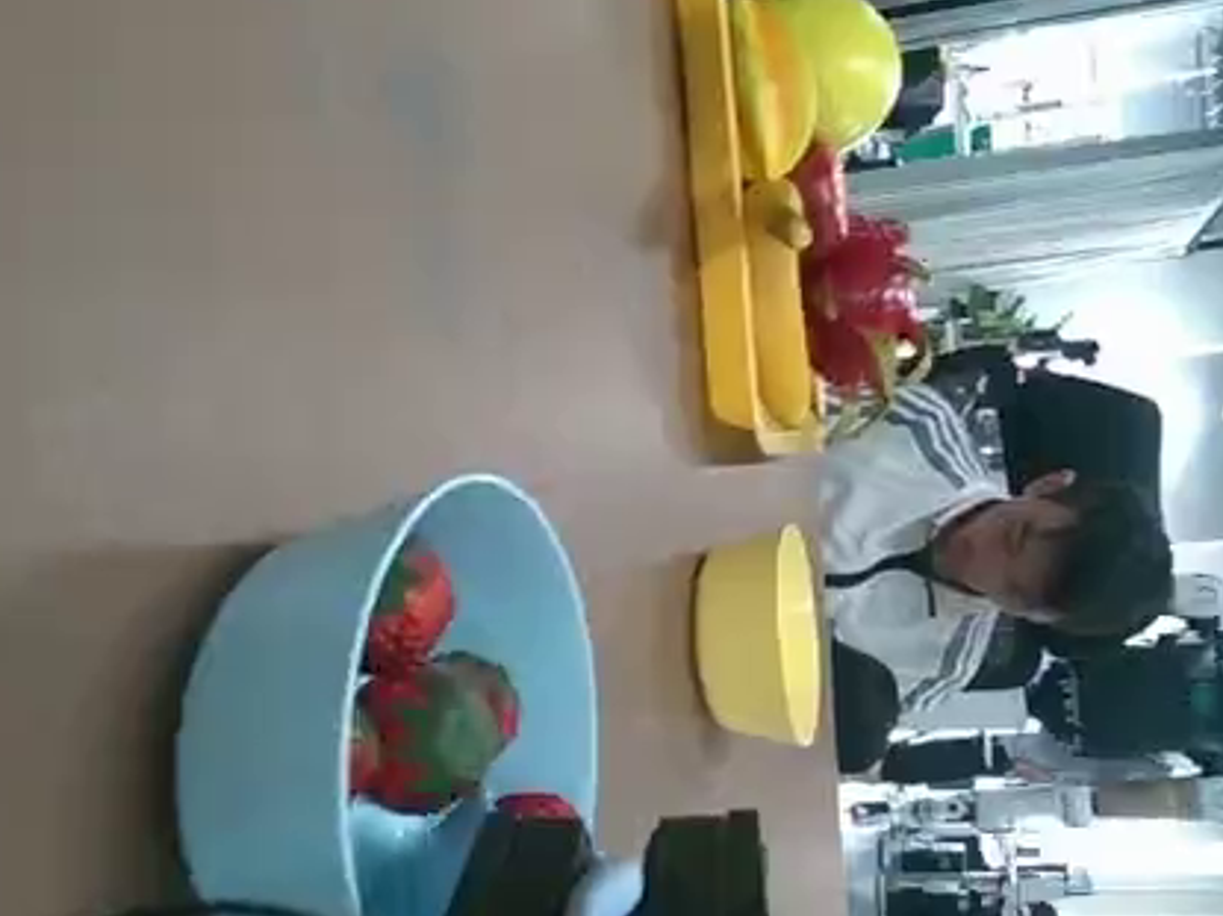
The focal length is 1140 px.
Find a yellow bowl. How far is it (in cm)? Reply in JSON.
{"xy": [755, 602], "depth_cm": 56.5}
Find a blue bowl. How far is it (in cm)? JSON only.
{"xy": [269, 829], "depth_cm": 19.8}
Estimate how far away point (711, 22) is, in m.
0.626
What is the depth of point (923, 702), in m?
1.558
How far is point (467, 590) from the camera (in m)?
0.289
